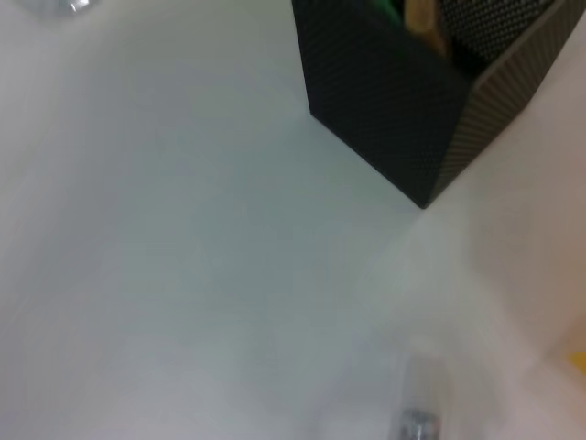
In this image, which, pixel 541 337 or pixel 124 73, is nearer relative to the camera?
pixel 541 337

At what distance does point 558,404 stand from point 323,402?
0.088m

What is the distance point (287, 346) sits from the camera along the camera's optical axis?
8.89 inches

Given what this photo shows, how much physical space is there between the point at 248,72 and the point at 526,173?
13.6cm

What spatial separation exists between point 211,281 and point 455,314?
0.334 feet

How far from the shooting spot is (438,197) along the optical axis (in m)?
0.241

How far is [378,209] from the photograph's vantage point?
0.242 metres

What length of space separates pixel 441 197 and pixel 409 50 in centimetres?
10.0

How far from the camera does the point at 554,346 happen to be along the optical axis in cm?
21.7

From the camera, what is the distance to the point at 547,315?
0.724 ft

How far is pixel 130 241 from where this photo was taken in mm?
248

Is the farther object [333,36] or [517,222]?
[517,222]

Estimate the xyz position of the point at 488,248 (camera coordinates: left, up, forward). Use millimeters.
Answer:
(-79, -11, 232)

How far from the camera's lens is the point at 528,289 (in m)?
0.225

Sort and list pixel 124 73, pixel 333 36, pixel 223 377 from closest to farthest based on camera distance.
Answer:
1. pixel 333 36
2. pixel 223 377
3. pixel 124 73

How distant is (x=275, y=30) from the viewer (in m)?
0.277

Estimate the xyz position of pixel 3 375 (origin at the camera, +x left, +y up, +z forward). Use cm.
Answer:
(12.4, -6.4, 23.4)

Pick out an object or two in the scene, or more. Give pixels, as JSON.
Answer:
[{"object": "tan eraser", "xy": [422, 24]}, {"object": "mint-green art knife", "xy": [390, 10]}]
